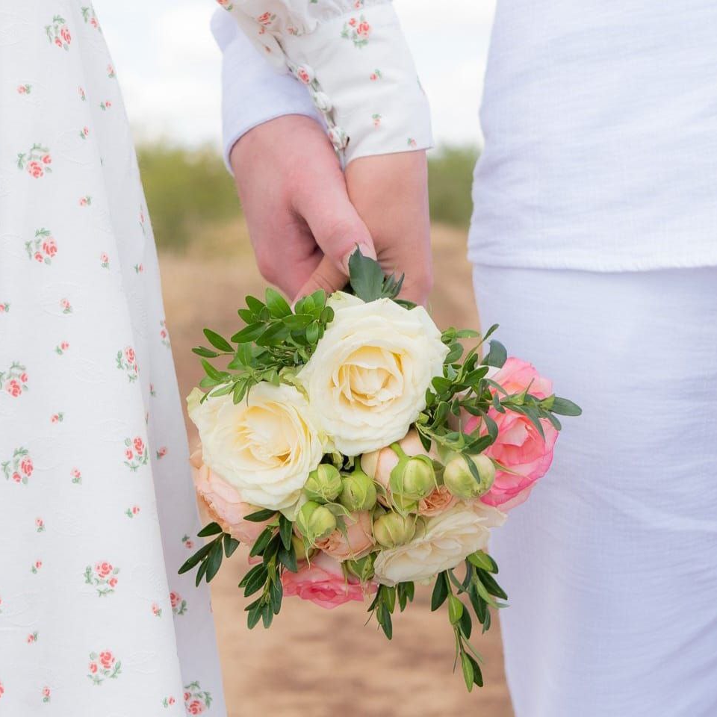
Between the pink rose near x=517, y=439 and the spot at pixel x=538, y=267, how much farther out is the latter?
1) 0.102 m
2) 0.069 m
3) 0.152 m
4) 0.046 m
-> 3) 0.152 m
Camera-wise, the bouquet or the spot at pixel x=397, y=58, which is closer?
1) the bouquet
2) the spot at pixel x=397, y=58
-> 1) the bouquet
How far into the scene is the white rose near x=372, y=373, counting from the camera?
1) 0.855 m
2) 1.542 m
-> 1) 0.855 m
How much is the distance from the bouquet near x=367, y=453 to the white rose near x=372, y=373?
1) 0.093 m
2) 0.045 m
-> 2) 0.045 m
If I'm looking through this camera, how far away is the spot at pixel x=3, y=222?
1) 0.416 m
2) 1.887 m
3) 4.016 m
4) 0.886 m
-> 4) 0.886 m
